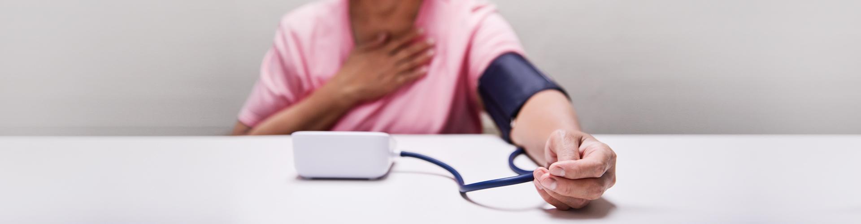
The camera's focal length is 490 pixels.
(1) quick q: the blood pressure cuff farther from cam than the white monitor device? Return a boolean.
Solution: True
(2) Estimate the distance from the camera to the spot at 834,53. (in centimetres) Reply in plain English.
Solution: In camera coordinates, the spot at 834,53 has a depth of 79 centimeters.
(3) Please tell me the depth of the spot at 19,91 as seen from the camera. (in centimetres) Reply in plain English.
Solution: The image puts the spot at 19,91 at a depth of 98 centimeters.
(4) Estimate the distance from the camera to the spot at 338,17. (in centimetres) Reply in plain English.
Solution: From where the picture was taken, the spot at 338,17 is about 115 centimeters away.
